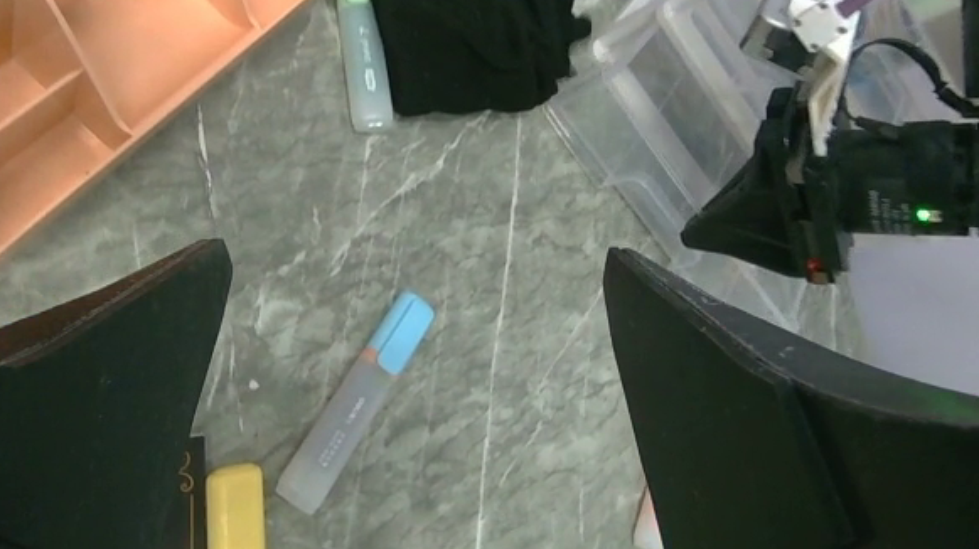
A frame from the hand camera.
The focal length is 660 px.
**Pulling the yellow marker at (235, 487) toward the side edge of the photo it's farthest from: left or right?**
Right.

**A puck slides from the yellow marker at (235, 487) horizontally toward the right border of the image. Will it go over the image's central vertical line?**
Yes.

**After flipping this image so top swaps with bottom, is the blue-capped marker at (339, 428) on the right or left?**
Left.

